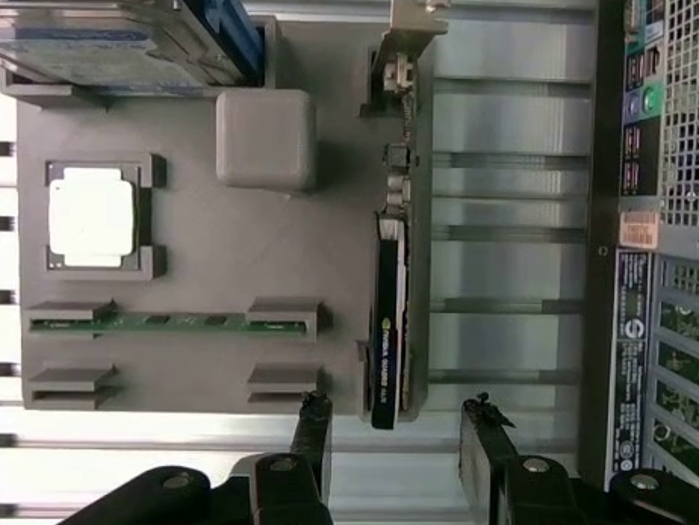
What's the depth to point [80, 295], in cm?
Roughly 31.9 cm.
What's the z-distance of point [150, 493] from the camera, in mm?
Roughly 95 mm.
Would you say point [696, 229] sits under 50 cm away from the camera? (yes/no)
Yes.
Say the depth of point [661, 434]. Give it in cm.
Roughly 29.7 cm.
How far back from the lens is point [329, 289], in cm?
Roughly 32.2 cm.
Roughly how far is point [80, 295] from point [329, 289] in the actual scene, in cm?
Roughly 13.1 cm.
